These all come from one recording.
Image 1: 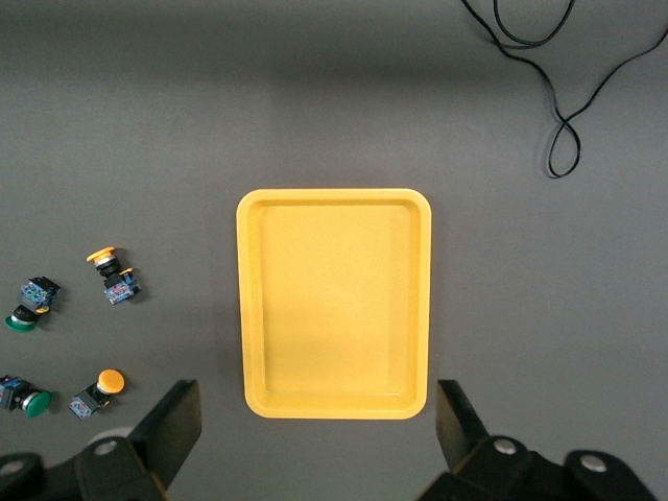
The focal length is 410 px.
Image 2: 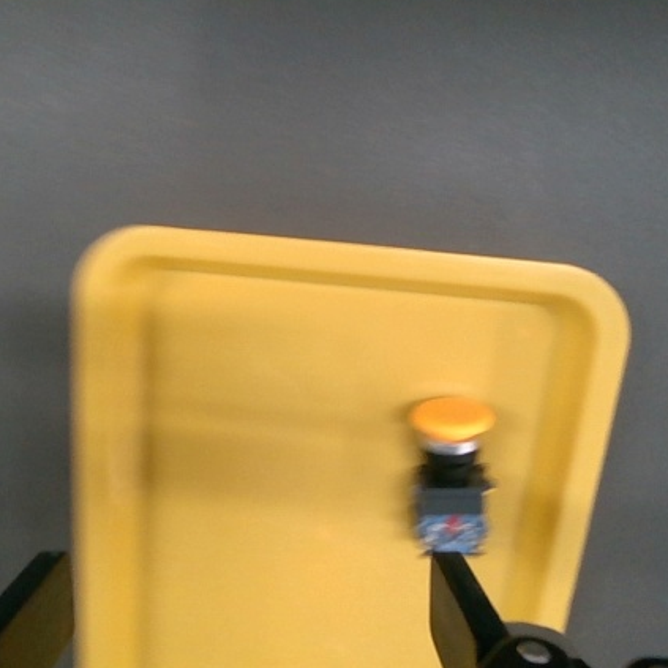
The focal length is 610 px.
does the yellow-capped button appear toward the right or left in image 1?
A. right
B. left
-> B. left
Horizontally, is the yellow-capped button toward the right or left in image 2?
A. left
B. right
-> B. right
